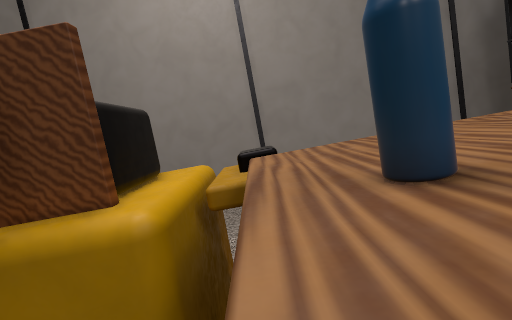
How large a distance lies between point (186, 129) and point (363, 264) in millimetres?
3479

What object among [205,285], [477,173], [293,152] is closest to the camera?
[477,173]

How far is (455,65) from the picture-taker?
11.188ft

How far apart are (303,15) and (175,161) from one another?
7.706 ft

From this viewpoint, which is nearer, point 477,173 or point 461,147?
point 477,173

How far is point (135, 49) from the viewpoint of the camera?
3.377 metres

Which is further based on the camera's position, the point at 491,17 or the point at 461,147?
the point at 491,17

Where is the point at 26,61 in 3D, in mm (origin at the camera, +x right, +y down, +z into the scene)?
(-540, -232, 662)

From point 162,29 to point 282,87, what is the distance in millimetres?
1588

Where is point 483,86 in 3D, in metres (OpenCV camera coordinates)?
(2.785, -0.900, 3.446)

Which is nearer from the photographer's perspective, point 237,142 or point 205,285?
point 205,285

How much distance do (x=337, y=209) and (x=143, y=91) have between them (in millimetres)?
3601

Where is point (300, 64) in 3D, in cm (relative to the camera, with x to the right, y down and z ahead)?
(53.8, -115.6, 340.6)

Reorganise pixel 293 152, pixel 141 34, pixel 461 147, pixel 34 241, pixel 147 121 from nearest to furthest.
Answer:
pixel 461 147
pixel 34 241
pixel 293 152
pixel 147 121
pixel 141 34

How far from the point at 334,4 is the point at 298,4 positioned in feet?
1.401

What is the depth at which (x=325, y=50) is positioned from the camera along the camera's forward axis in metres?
3.391

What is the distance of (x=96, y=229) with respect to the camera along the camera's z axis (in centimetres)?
58.9

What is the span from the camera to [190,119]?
3468mm

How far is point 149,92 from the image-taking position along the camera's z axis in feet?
11.256

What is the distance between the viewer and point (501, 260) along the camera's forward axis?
13.4cm

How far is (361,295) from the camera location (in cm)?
12.7

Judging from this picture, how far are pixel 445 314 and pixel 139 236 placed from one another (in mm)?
577

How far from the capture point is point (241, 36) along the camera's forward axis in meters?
3.349
